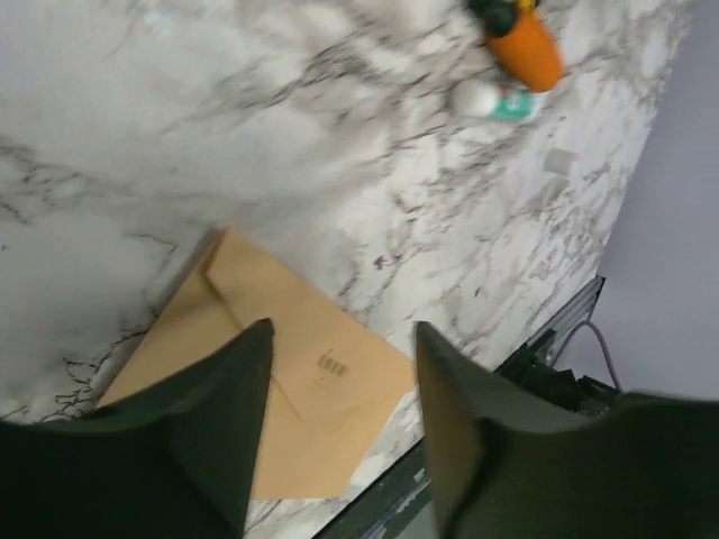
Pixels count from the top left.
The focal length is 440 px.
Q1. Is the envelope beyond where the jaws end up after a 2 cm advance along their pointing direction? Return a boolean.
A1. True

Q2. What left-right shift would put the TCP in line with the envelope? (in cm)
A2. 0.6 cm to the left.

